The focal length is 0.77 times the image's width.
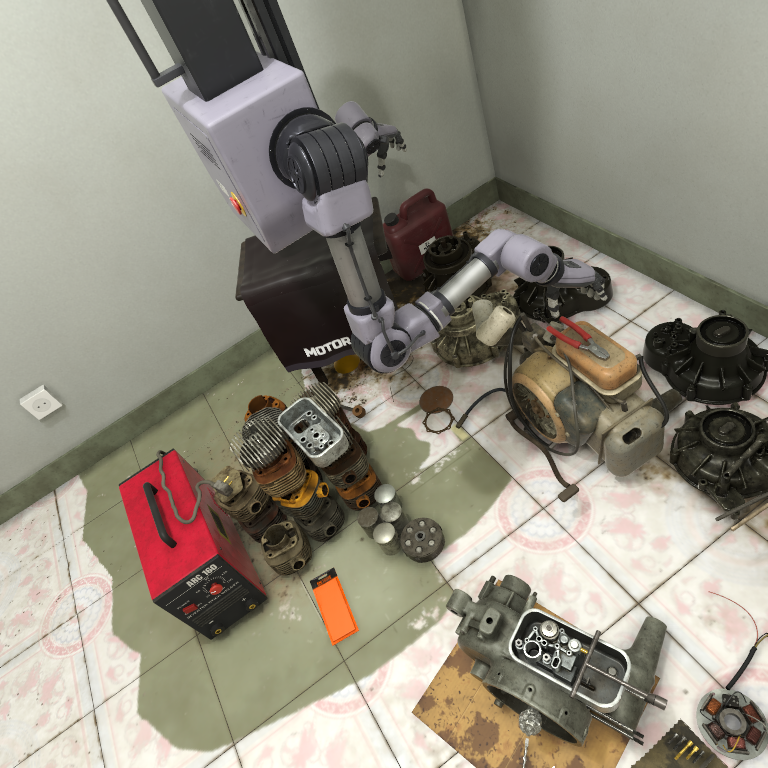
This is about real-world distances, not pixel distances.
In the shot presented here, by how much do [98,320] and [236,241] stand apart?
19.32 inches

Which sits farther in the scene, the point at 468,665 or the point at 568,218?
the point at 568,218

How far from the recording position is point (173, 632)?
1.58 meters

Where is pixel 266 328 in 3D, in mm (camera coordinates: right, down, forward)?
(-329, -155, 1674)

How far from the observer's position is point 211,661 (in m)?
1.49

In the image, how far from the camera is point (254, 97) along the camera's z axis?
88.9 centimetres

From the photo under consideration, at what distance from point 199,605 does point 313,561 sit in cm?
30.7

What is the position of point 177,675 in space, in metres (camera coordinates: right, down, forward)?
(-0.516, 0.729, 1.495)

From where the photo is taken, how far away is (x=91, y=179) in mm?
1625

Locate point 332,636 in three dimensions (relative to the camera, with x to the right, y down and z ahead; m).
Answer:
(-0.123, 0.604, 1.430)

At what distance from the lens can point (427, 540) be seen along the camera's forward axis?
1485 millimetres

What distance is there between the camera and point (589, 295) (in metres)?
1.29

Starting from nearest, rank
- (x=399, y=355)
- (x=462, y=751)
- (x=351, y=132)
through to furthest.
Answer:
(x=351, y=132) < (x=399, y=355) < (x=462, y=751)

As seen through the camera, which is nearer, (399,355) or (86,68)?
(399,355)

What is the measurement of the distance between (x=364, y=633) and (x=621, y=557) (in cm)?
61.9

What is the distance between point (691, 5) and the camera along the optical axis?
49.19 inches

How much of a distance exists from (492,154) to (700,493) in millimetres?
1445

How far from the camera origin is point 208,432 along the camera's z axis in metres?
2.03

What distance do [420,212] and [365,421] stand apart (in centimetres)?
79.3

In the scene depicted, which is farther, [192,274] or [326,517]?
[192,274]

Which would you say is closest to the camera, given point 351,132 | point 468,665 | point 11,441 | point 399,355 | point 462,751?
point 351,132

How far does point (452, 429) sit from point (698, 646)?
78.8cm

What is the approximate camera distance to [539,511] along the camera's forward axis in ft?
4.86
